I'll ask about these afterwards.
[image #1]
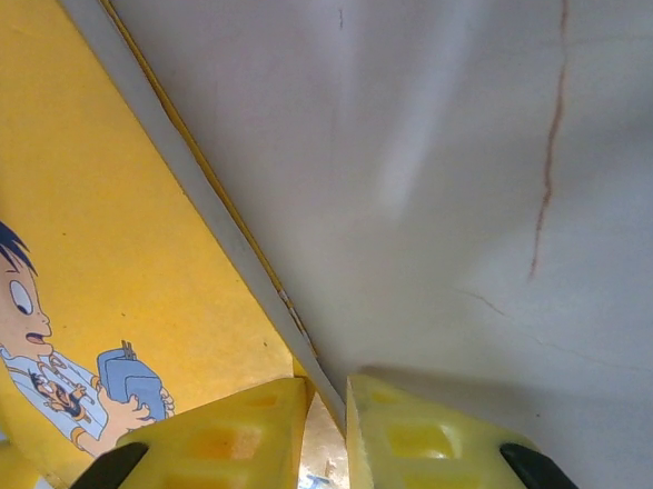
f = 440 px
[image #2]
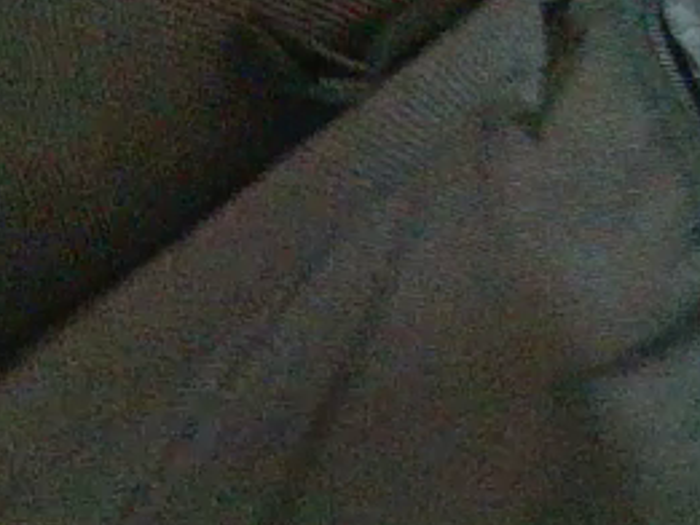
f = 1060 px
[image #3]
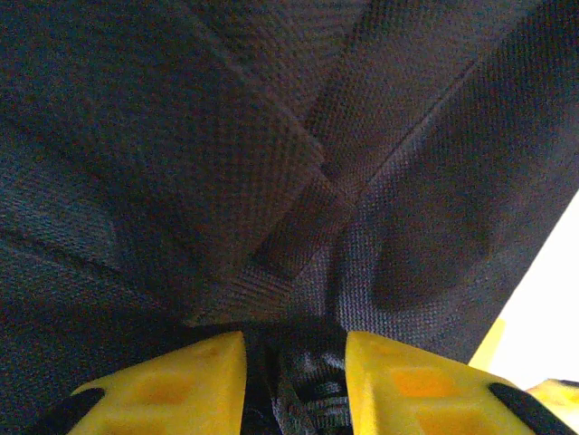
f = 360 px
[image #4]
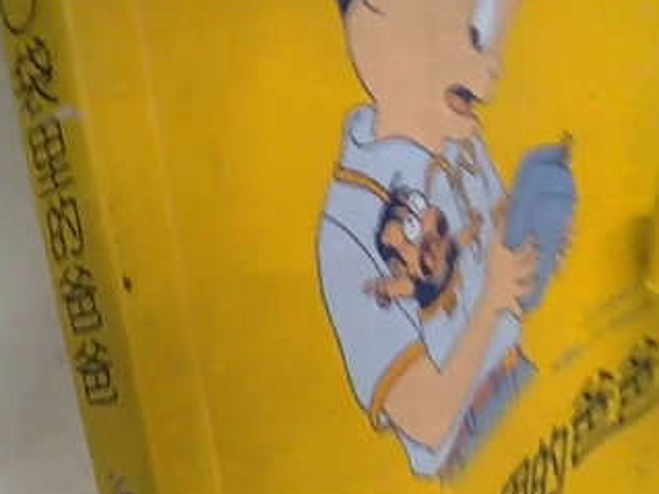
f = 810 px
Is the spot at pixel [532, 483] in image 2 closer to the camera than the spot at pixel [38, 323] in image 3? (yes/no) No
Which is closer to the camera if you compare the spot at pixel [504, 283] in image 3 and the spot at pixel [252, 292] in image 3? spot at pixel [252, 292] in image 3
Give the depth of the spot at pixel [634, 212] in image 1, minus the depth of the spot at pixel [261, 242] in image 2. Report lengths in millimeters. -72
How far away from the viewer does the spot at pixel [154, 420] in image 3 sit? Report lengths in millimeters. 59
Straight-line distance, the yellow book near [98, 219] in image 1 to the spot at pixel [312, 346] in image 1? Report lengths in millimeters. 53
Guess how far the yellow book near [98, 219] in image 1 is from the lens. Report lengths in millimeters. 88
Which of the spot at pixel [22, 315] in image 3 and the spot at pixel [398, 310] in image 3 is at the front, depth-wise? spot at pixel [22, 315] in image 3
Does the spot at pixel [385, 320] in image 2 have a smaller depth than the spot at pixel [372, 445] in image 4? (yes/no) No
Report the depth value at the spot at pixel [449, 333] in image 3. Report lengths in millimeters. 101
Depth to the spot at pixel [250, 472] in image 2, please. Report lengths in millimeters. 170
